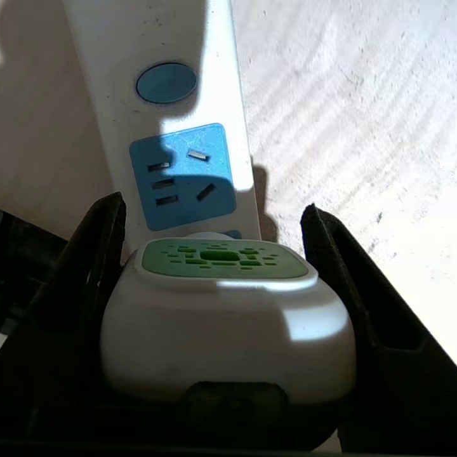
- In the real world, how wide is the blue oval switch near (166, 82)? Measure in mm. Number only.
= 13
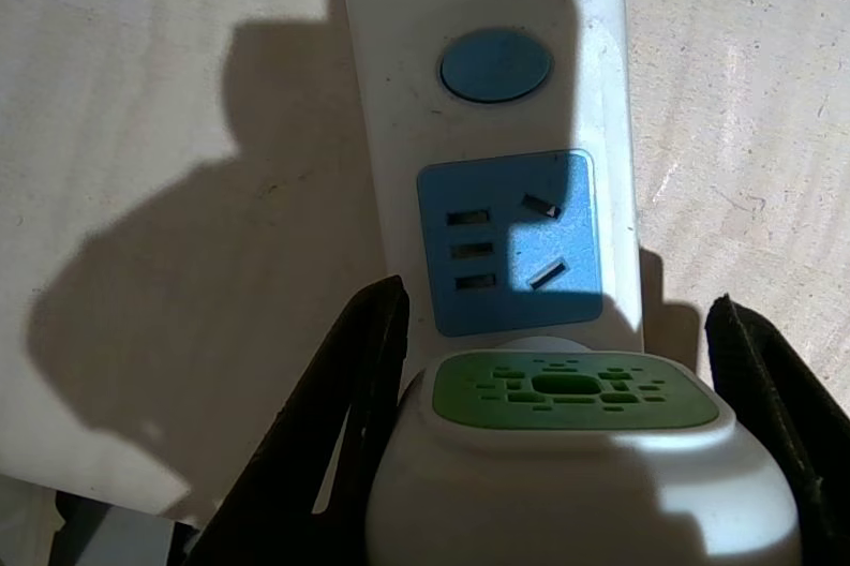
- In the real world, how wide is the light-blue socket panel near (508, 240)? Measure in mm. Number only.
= 31
